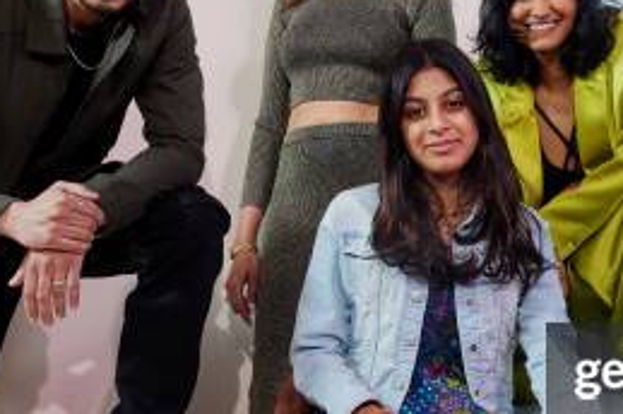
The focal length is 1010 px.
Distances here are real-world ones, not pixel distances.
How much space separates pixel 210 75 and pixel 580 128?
3.20 ft

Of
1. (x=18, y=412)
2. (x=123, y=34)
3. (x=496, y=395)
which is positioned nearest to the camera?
(x=496, y=395)

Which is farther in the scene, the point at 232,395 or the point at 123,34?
the point at 232,395

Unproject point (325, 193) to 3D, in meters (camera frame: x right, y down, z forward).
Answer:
(0.03, -0.03, 2.17)

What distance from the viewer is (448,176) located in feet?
5.67

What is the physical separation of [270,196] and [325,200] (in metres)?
0.24

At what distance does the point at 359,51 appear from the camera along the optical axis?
87.9 inches

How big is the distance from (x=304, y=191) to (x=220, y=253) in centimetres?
36

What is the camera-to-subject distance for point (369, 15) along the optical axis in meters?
2.24

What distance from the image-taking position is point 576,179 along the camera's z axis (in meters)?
2.16

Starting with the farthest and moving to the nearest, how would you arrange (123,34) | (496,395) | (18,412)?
(18,412)
(123,34)
(496,395)

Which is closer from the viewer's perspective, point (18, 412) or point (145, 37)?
point (145, 37)

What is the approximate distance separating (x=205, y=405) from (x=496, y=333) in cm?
111

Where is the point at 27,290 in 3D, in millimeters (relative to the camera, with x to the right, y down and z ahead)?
(-438, 130, 1625)

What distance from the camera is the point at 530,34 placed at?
2.23m

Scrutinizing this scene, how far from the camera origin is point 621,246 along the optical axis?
2.00 metres

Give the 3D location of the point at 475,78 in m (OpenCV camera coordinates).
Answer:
(0.28, -0.22, 1.74)

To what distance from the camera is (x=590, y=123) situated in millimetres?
2167

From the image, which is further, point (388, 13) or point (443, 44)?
point (388, 13)

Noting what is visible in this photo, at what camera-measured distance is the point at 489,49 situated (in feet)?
7.45

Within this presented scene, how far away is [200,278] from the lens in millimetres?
1838

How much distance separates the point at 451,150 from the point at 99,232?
1.98 feet

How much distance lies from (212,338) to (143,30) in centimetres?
92
